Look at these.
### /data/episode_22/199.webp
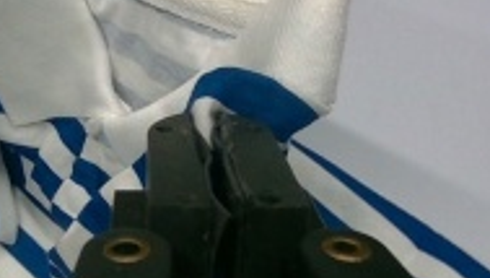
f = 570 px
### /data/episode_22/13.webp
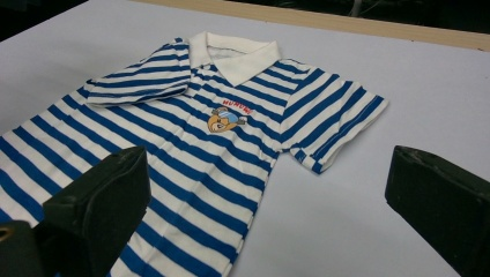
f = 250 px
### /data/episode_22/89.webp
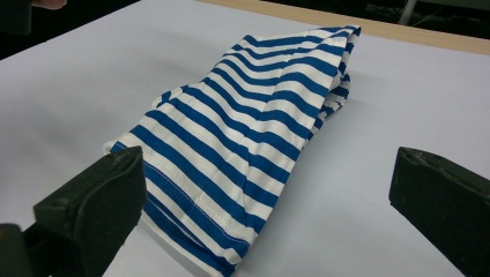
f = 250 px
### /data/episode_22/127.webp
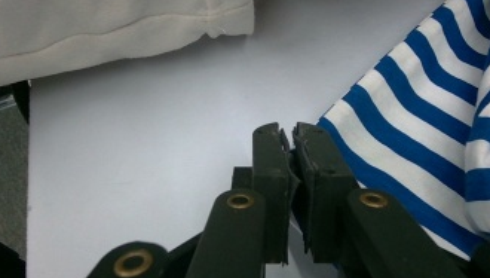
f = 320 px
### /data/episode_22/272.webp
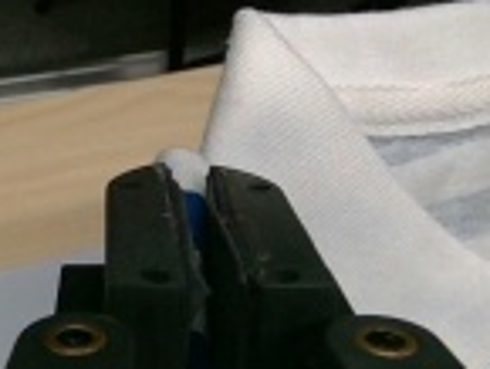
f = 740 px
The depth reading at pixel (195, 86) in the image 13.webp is 28.7 centimeters.
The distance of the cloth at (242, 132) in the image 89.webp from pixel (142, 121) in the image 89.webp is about 7.6 centimeters.
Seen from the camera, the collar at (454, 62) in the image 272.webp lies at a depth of 15.0 centimeters.
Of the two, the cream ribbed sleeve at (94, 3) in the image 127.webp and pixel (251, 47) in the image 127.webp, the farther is pixel (251, 47) in the image 127.webp.
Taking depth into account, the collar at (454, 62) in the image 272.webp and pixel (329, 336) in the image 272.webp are 9.0 centimeters apart.
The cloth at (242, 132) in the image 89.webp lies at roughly 19.9 centimeters from the camera.
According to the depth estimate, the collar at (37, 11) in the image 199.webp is 15.5 centimeters from the camera.
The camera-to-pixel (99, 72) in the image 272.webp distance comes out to 123.1 centimeters.
